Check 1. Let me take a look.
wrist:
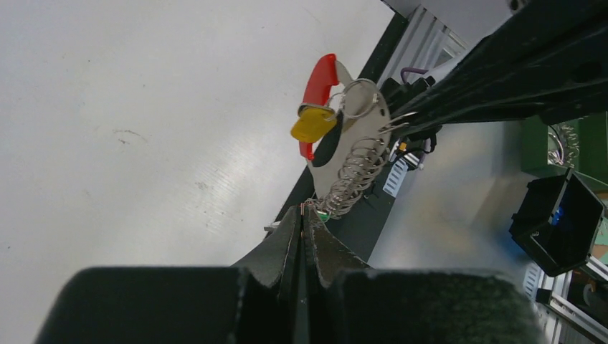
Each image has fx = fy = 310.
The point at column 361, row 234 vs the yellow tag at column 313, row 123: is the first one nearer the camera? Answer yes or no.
no

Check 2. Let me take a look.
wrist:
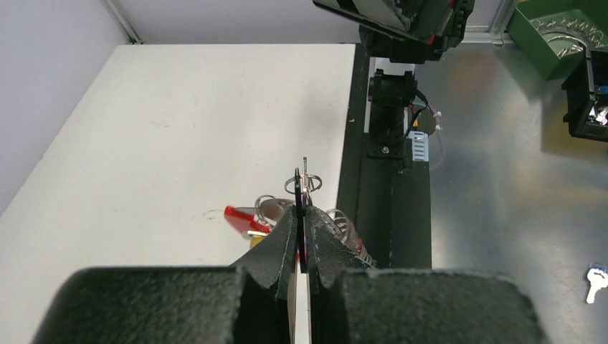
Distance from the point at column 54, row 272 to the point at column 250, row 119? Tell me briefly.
Approximately 0.478 m.

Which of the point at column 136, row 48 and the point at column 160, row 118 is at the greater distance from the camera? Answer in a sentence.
I think the point at column 136, row 48.

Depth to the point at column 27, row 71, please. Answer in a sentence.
I'd say 0.673 m.

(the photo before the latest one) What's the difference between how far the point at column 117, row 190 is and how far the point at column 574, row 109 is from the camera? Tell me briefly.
by 0.249 m

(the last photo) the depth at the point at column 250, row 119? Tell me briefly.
Around 0.702 m.

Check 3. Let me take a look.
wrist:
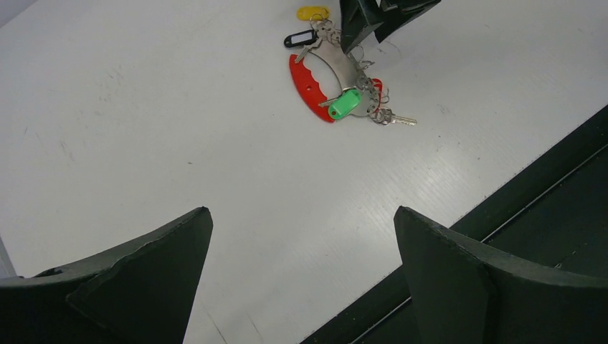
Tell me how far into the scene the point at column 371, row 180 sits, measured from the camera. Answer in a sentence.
The camera is 0.389 m from the point at column 371, row 180.

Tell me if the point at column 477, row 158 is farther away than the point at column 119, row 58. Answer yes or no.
no

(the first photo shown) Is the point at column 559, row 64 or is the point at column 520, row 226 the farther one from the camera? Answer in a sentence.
The point at column 520, row 226 is further away.

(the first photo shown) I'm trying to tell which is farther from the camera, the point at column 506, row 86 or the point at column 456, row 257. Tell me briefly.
Farther: the point at column 456, row 257

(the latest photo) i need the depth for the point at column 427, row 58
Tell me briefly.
Roughly 0.409 m.

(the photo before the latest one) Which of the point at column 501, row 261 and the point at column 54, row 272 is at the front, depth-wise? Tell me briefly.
The point at column 501, row 261, I think.

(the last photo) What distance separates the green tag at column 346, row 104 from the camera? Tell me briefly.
Looks like 0.403 m.

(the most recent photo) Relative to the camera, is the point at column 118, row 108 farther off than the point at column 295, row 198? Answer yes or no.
yes

